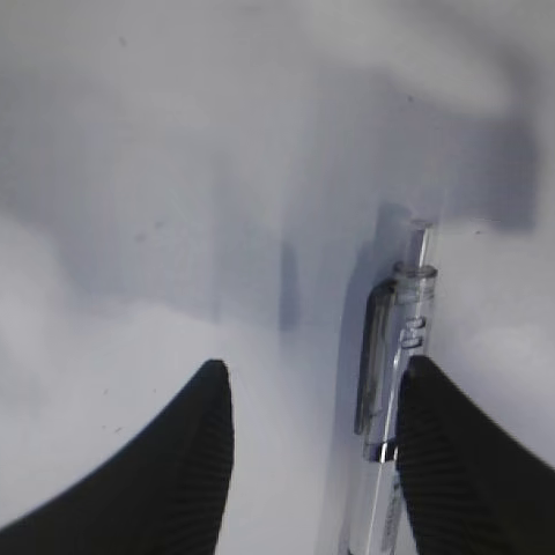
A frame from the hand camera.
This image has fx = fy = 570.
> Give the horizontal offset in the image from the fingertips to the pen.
2.3 cm right
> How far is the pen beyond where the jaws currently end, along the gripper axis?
2.0 cm
